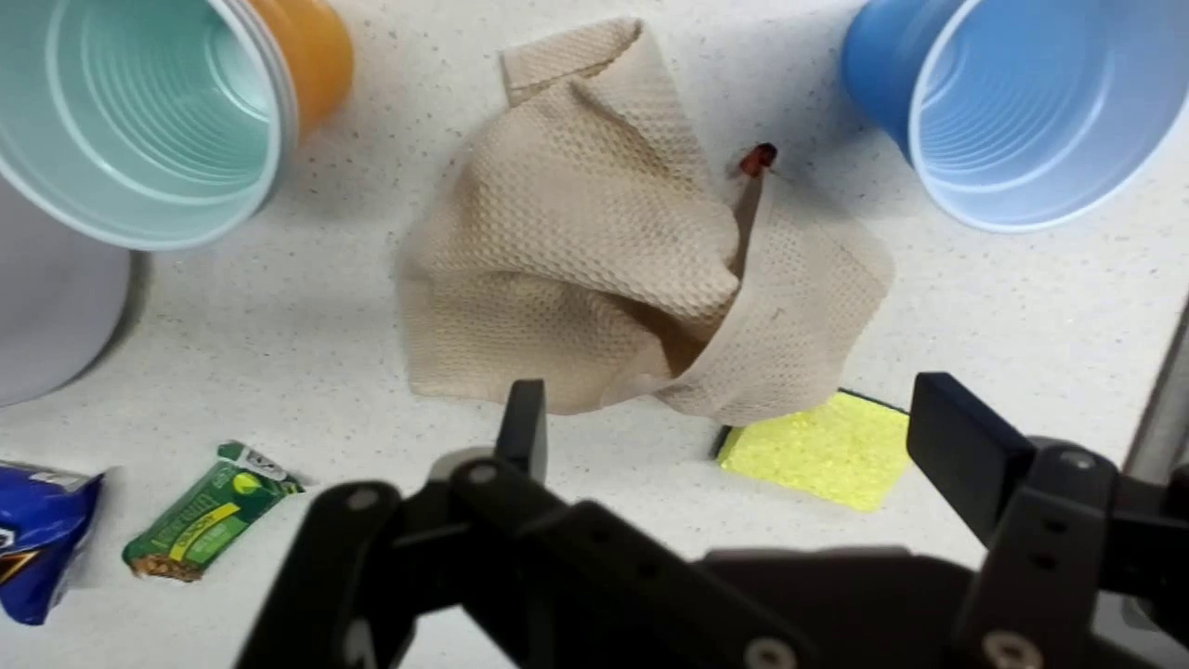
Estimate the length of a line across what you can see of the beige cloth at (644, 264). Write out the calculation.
Real span ≈ 21.6 cm
Edges: (462, 173), (841, 363)
Span in pixels = √((841 - 462)² + (363 - 173)²) = 424 px
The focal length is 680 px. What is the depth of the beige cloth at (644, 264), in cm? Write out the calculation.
Depth = focal length × real span / span in pixels = 680 × 21.6 / 424 = 34.6 cm
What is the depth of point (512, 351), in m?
0.37
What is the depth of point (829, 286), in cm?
33.3
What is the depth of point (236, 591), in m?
0.47
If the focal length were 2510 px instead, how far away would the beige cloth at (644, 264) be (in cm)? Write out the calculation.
Depth = focal length × real span / span in pixels = 2510 × 21.6 / 424 = 127.9 cm
